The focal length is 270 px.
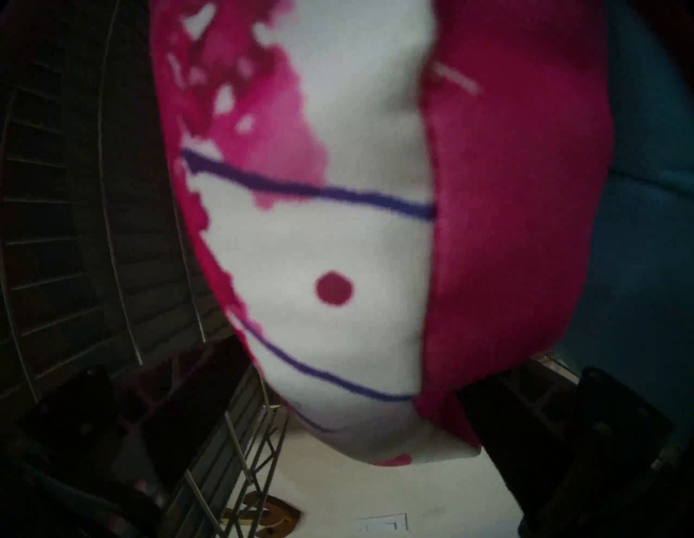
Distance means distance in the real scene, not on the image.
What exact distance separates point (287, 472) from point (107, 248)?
0.536m

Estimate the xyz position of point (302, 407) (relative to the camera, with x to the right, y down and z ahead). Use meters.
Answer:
(-0.011, 0.037, 0.068)

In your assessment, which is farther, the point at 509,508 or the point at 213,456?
the point at 509,508

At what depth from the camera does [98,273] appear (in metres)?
0.129

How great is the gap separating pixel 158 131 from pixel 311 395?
9.78 inches

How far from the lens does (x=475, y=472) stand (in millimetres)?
472

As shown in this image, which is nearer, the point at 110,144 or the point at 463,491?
the point at 110,144

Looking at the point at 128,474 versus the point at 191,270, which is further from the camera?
the point at 191,270

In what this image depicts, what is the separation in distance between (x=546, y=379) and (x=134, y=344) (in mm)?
205

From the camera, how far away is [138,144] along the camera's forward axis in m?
0.172

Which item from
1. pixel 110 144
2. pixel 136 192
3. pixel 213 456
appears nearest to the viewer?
pixel 110 144

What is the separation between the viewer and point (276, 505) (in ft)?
1.545

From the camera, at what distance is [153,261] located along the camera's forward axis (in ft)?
0.588

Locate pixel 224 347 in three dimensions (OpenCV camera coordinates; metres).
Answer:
(-0.042, 0.028, 0.088)

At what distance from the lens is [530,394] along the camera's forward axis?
0.065 metres

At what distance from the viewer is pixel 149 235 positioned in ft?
0.585

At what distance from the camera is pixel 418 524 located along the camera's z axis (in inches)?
19.38

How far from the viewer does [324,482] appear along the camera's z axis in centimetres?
47.4

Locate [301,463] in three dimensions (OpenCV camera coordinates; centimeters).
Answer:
(-8.4, 38.1, 47.0)

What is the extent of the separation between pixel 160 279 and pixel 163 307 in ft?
0.067

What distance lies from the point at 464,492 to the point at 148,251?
2.305ft

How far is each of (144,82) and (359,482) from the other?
679 mm

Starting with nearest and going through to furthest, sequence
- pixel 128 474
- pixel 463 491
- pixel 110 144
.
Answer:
pixel 128 474
pixel 110 144
pixel 463 491
